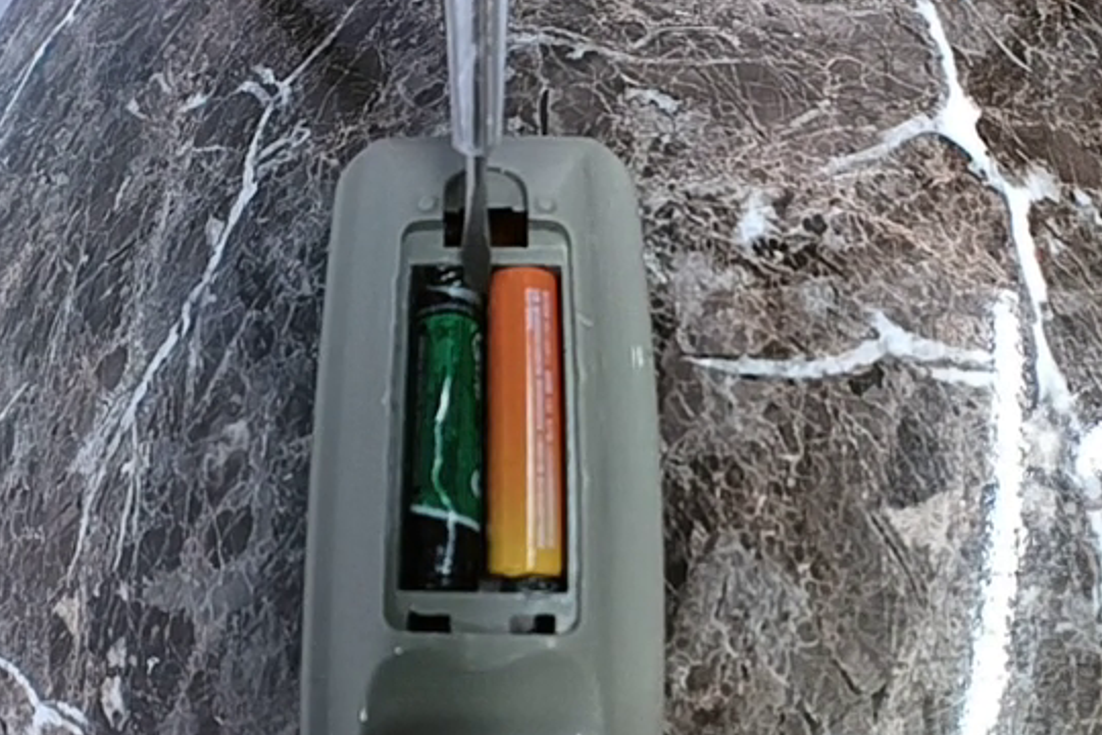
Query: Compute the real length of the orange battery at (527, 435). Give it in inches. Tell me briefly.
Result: The longest visible dimension of the orange battery at (527, 435) is 1.7 inches.
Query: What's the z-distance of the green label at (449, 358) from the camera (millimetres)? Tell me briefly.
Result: Relative to the camera, the green label at (449, 358) sits at a depth of 95 millimetres.
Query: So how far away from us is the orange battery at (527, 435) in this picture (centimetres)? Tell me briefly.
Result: Looking through the camera, the orange battery at (527, 435) is about 9.1 centimetres away.
